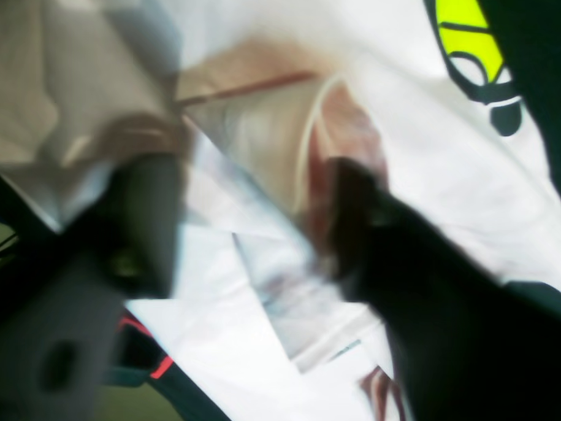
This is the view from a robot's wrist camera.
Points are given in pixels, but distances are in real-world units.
> So how far is point (x=339, y=325) from point (x=481, y=210)?
~7.6 centimeters
> For this image, determine the depth of point (x=22, y=49).
It's about 11.6 centimeters away.
> Along the viewing direction, how far away is point (x=473, y=139)?
About 13.8 centimeters.
> For point (x=544, y=259) and point (x=274, y=38), whose distance to the camera is larger?
Point (x=544, y=259) sits farther back.
